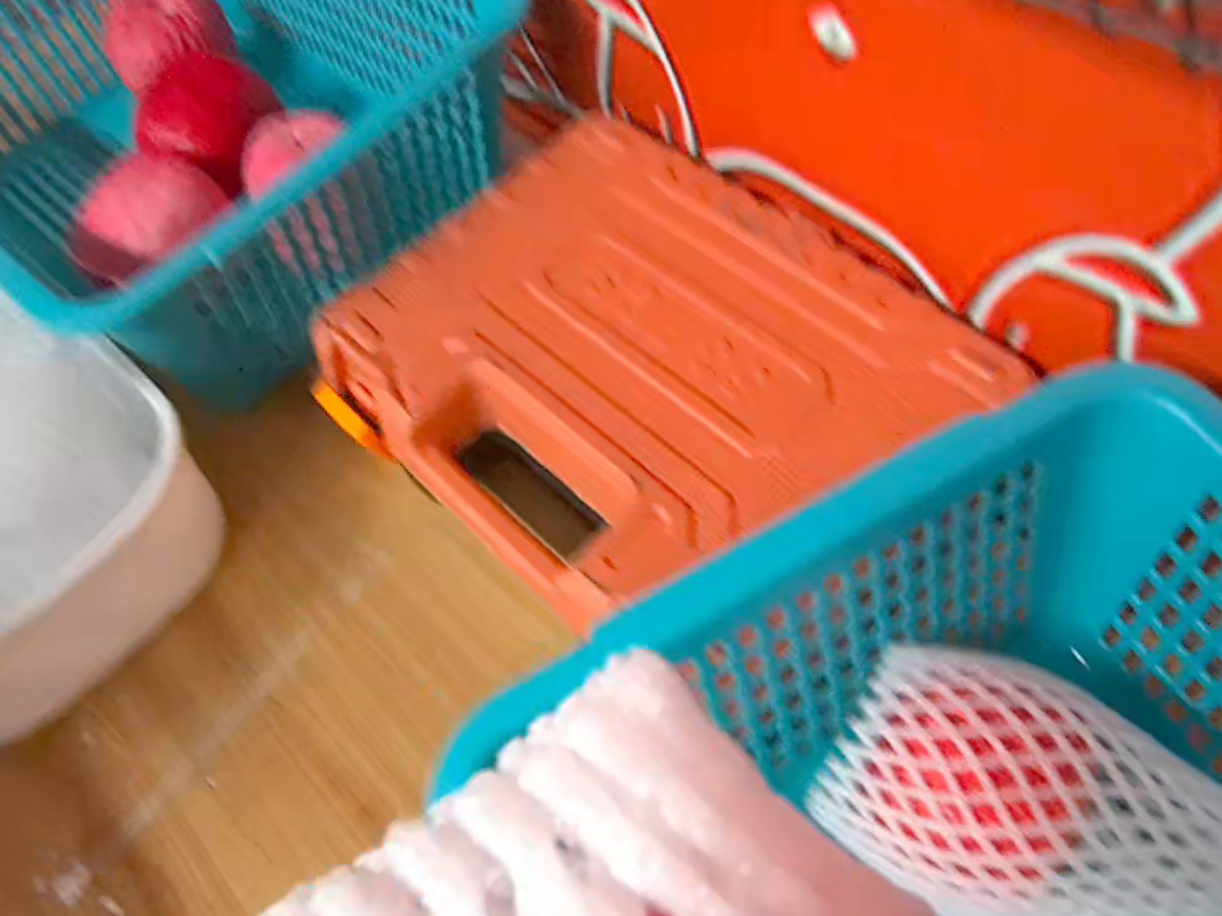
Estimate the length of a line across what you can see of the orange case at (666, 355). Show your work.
Physical size ~ 19.7 cm
Edges: (455, 512), (828, 236)
Size in the image = sqrt((828 - 455)**2 + (512 - 236)**2) = 464 px
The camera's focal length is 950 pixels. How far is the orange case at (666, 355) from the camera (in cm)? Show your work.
Depth = focal length * physical size / size in the image = 950 * 19.7 / 464 = 40.3 cm
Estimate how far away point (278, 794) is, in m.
0.380
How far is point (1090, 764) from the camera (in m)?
0.282
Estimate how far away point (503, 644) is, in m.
0.402
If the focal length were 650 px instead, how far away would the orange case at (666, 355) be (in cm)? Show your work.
Depth = focal length * physical size / size in the image = 650 * 19.7 / 464 = 27.6 cm
